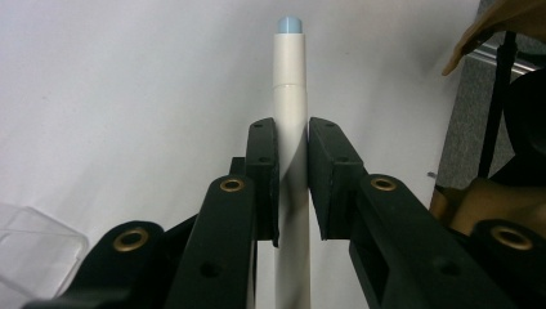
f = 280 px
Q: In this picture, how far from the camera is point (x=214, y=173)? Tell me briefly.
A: The camera is separated from point (x=214, y=173) by 198 millimetres.
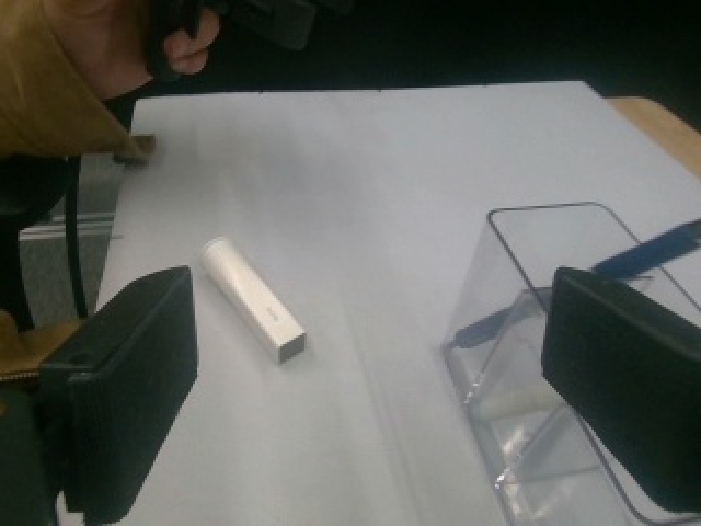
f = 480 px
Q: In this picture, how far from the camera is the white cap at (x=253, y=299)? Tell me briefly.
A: The camera is separated from the white cap at (x=253, y=299) by 274 millimetres.
